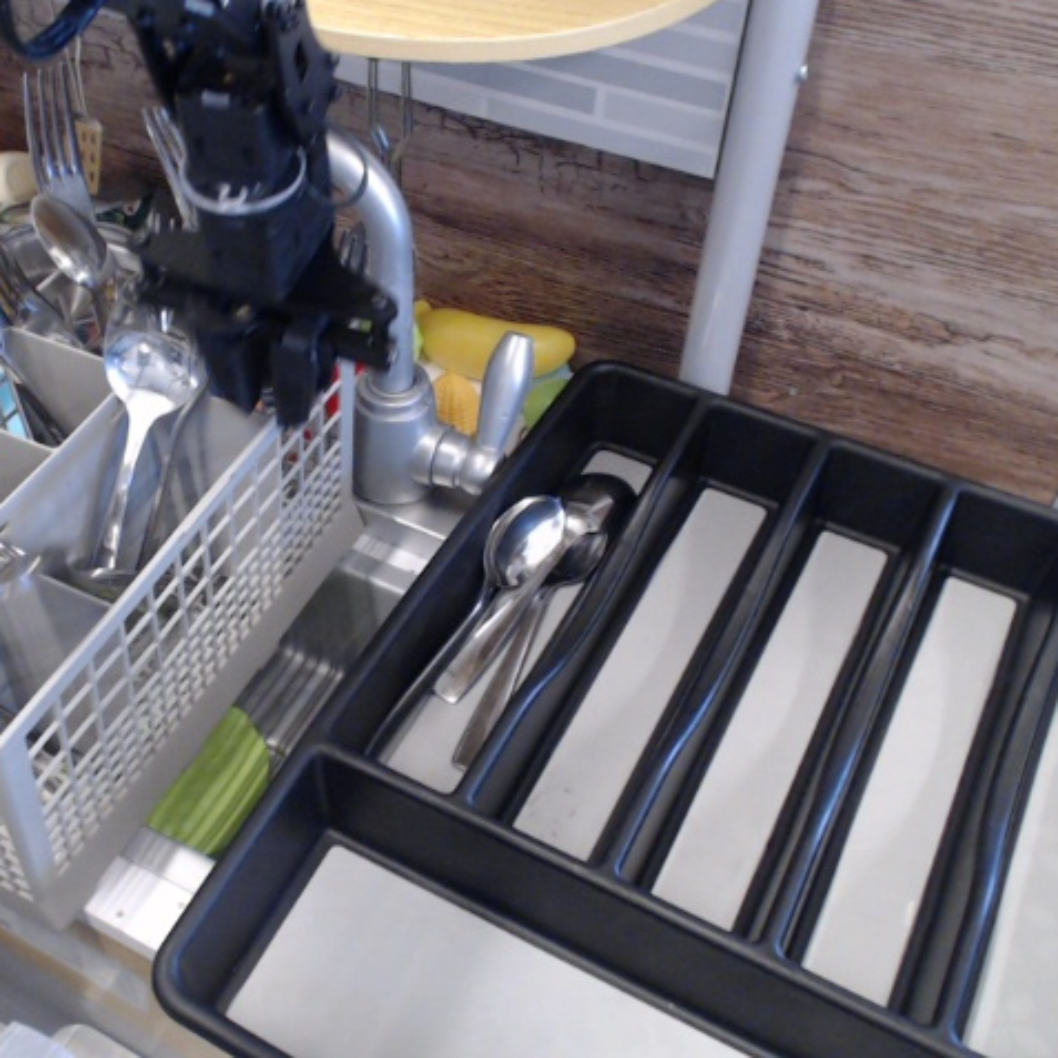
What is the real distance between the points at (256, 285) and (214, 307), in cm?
2.9
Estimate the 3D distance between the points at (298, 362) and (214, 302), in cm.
3.8
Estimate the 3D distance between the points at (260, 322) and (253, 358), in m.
0.04
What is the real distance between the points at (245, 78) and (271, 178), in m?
0.03
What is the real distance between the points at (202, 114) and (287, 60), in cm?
3.4
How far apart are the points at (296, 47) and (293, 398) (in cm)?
13.8
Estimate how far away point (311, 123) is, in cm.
41.8
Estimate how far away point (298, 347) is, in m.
0.47
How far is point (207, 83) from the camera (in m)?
0.40
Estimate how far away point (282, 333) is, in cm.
47.4
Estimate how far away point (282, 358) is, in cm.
47.5
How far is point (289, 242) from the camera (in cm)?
44.9
